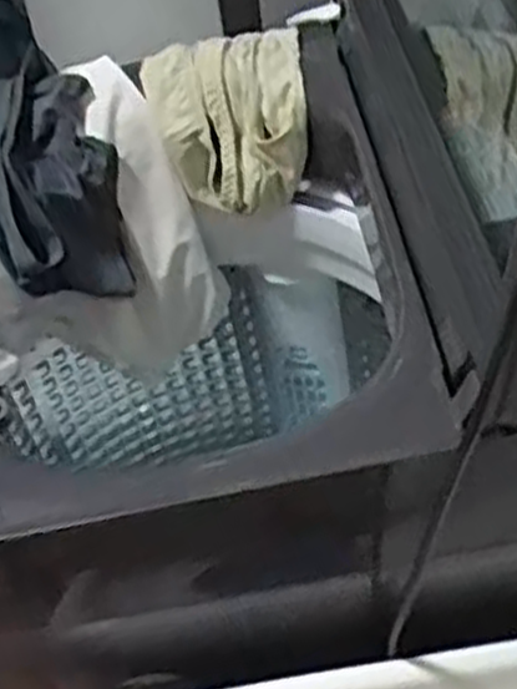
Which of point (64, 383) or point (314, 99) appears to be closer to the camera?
point (314, 99)

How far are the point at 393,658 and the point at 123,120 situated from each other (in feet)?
1.85

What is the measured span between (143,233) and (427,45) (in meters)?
0.32

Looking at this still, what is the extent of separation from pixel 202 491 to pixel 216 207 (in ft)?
1.49

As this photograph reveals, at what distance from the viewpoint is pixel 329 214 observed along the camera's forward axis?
95.7 centimetres

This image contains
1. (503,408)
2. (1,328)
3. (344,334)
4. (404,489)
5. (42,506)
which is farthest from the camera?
(344,334)

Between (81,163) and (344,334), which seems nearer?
(81,163)

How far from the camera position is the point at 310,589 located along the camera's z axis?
642 millimetres

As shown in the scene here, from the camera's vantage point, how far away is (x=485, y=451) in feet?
1.83

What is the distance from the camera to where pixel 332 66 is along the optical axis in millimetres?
922

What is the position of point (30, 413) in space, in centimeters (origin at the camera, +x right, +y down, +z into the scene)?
(-24.1, 7.3, 106.3)

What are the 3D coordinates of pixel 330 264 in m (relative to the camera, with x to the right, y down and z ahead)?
(0.074, -0.080, 1.015)

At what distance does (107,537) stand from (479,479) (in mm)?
263

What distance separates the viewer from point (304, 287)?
1.05m

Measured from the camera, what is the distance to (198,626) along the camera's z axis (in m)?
0.65

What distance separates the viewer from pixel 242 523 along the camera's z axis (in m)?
0.68

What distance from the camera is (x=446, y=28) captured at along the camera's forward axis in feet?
3.16

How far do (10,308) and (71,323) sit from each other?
0.09 m

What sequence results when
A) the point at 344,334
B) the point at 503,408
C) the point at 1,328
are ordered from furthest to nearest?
the point at 344,334 → the point at 1,328 → the point at 503,408

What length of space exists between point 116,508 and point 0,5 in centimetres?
181.7

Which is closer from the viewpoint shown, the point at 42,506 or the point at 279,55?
the point at 42,506

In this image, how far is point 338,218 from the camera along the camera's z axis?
0.96 metres

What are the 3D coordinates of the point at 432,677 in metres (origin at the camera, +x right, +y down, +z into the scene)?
(0.110, 0.210, 0.610)
